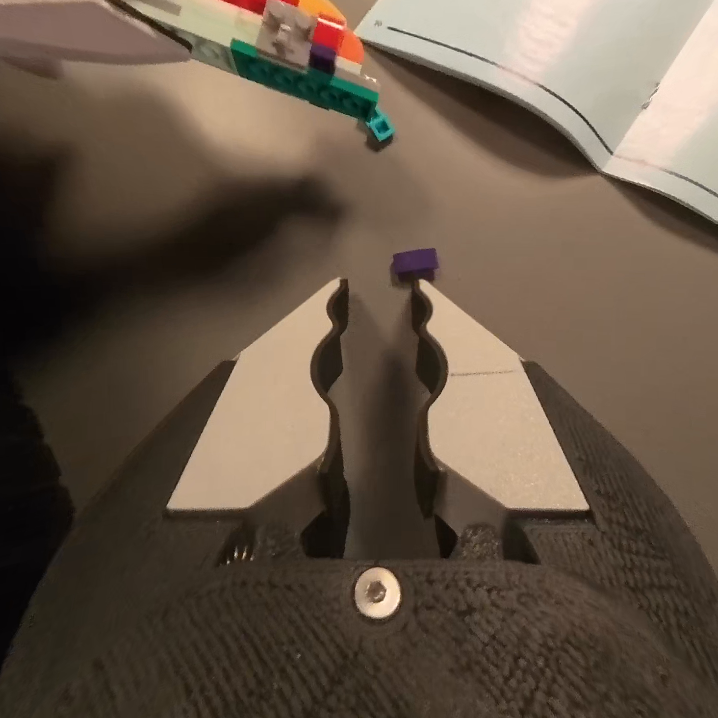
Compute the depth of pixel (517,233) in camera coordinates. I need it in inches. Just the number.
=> 5.9
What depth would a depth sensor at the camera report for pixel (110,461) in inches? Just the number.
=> 6.4
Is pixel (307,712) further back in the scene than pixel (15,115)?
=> nope
